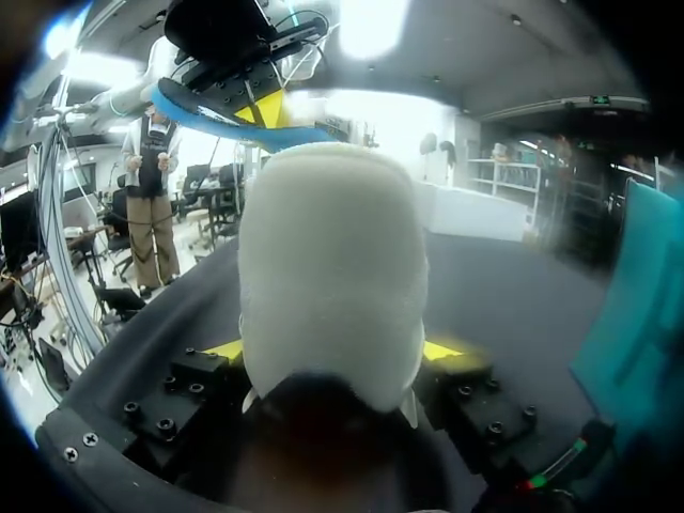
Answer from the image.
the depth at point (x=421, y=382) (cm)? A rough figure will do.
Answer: 8 cm
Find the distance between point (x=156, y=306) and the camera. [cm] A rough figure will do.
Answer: 17 cm
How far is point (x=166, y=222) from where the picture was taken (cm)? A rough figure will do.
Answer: 142 cm
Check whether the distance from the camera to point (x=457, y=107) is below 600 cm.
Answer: yes
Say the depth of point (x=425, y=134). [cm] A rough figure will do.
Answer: 402 cm
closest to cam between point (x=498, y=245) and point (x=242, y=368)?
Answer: point (x=242, y=368)
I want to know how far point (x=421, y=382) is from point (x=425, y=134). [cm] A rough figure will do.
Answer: 516 cm
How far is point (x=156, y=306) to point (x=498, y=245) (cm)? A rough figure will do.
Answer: 59 cm
